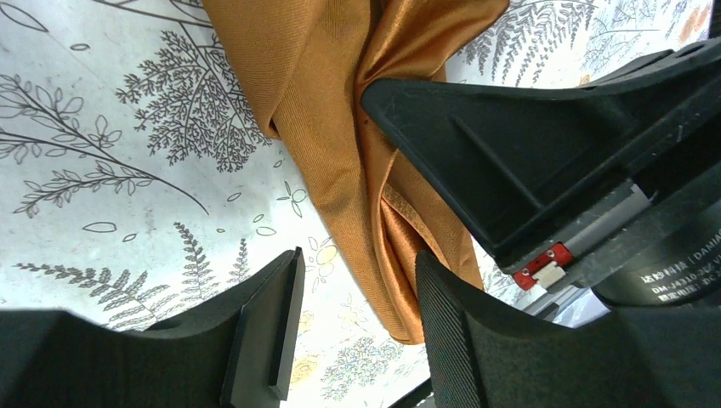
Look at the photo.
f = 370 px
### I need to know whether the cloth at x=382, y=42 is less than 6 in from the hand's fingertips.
yes

